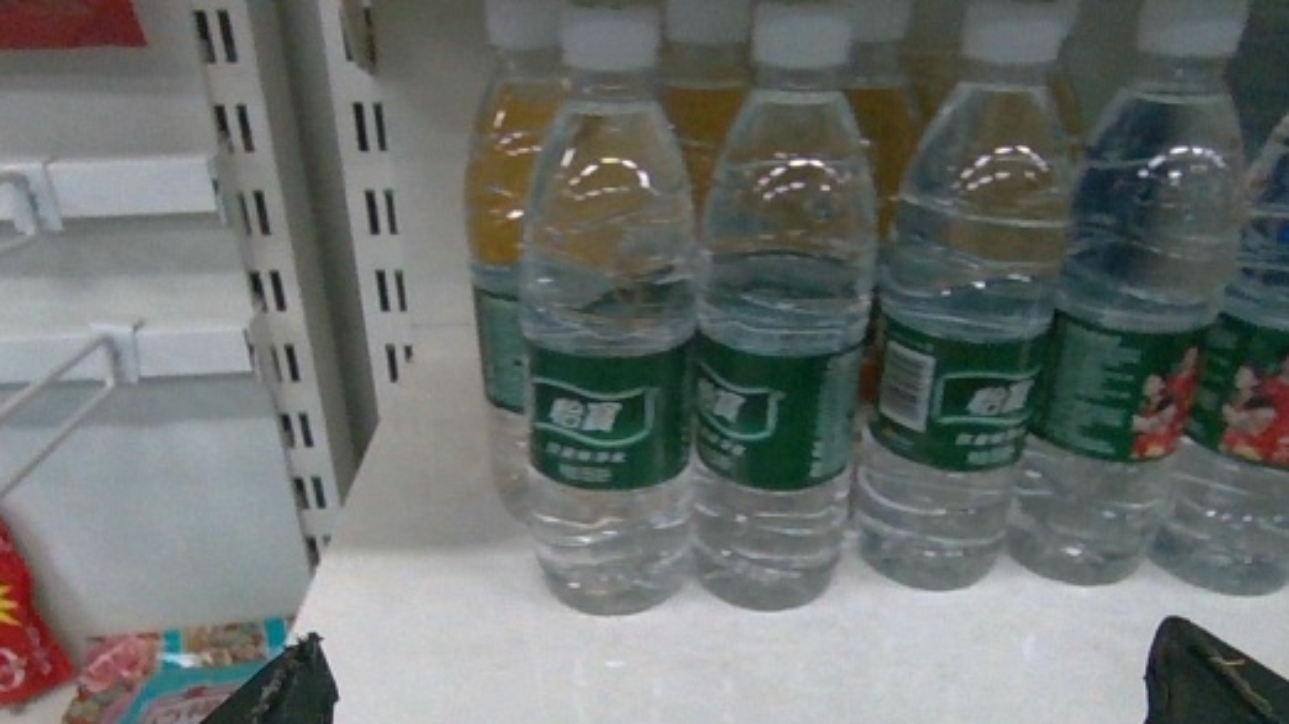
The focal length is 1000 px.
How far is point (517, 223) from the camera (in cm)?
38.7
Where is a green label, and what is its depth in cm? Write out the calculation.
Pixel: (774, 411)
Edges: (698, 411), (851, 421)
Apparent span = sqrt((851 - 698)^2 + (421 - 411)^2) = 153 px
Physical span: about 5.5 cm
Depth = focal length * physical span / apparent span = 1000 * 5.5 / 153 = 35.9 cm
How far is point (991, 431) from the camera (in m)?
0.370
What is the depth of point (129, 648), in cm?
70.2
